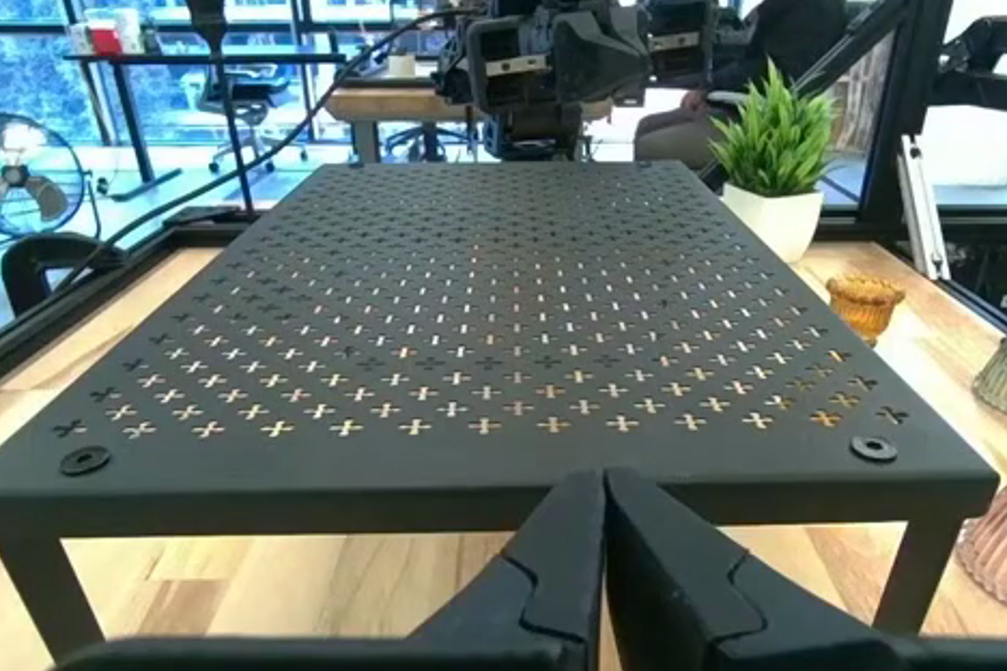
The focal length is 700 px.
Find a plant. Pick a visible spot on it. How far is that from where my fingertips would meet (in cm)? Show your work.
Where the fingertips would meet: pixel (605, 504), depth ≈ 11.0 cm
Plant: pixel (773, 145), depth ≈ 67.6 cm
Forward = object depth - fingertip depth = 67.6 - 11.0 = 56.6 cm
Right of the fingertips ≈ 21.6 cm
Down from the fingertips ≈ -25.0 cm
Total distance = √(forward² + right² + down²) = √(56.6² + 21.6² + (-25.0)²) = 65.5 cm
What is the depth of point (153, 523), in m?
0.153
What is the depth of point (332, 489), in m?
0.152
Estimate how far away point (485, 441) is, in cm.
16.8
